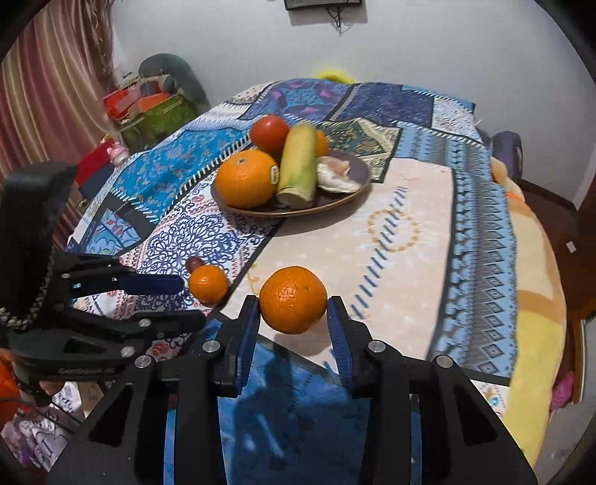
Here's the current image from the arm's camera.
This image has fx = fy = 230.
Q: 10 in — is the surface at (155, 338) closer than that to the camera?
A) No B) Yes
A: B) Yes
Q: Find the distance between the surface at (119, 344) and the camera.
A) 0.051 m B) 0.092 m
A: B) 0.092 m
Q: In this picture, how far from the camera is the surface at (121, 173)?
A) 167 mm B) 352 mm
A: B) 352 mm
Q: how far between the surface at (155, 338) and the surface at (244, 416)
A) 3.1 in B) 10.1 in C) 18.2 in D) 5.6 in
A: A) 3.1 in
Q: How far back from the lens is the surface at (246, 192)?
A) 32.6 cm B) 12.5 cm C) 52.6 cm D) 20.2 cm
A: D) 20.2 cm
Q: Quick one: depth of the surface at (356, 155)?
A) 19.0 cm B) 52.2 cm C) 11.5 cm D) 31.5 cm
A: D) 31.5 cm
